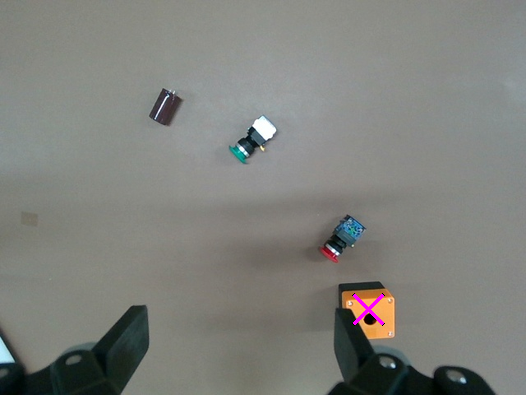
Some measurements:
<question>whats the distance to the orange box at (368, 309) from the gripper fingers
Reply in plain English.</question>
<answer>The Euclidean distance from the gripper fingertips to the orange box at (368, 309) is 40.2 cm.</answer>
